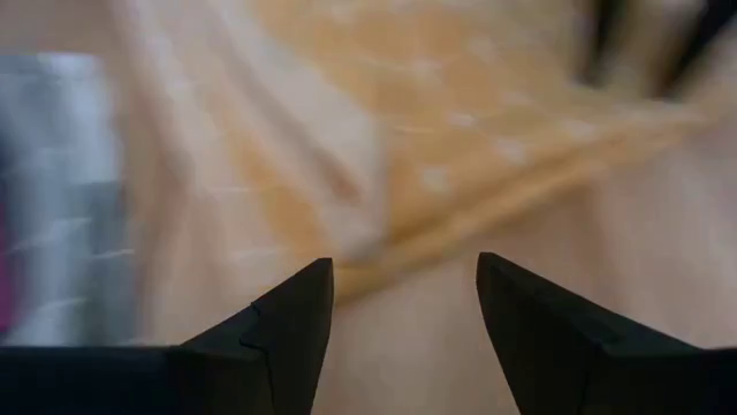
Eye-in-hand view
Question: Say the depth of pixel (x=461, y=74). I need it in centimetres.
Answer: 19.3 cm

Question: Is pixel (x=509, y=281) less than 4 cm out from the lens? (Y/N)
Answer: N

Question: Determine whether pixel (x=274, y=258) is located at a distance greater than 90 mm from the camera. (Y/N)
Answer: Y

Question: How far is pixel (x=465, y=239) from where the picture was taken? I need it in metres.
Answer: 0.154 m

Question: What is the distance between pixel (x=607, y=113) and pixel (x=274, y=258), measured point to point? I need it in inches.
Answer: 6.5 in

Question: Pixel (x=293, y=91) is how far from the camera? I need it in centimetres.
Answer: 18.6 cm

